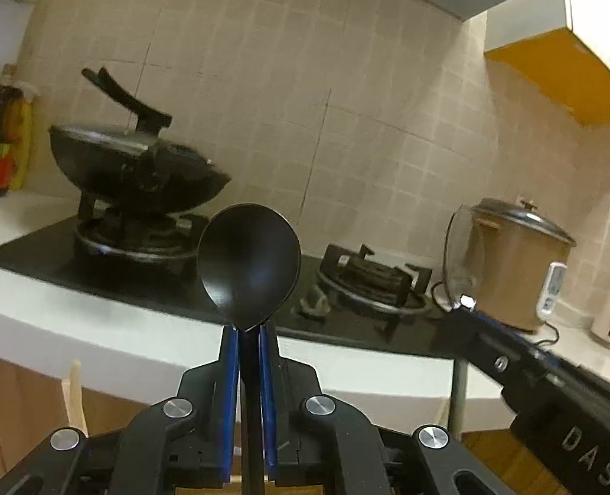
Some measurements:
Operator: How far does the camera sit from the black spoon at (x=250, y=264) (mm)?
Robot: 128 mm
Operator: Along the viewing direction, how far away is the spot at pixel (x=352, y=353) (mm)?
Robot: 385 mm
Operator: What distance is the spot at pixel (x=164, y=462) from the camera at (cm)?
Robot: 6.0 cm
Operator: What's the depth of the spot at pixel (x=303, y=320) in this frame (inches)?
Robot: 16.9 in
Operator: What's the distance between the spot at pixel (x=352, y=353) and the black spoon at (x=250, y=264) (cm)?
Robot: 29.0 cm
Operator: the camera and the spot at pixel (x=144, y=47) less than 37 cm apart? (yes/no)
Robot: no
